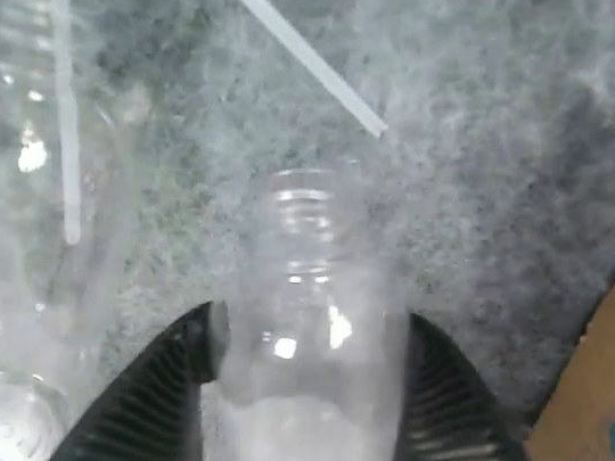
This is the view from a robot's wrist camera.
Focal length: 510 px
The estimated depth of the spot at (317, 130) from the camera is 11.2 cm.
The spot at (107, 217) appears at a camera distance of 12.5 cm.
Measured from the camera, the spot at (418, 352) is 11.1 cm away.
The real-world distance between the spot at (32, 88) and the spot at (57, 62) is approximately 0.9 cm.
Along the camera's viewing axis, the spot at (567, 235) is 11.8 cm out.
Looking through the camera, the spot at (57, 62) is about 11.0 cm away.
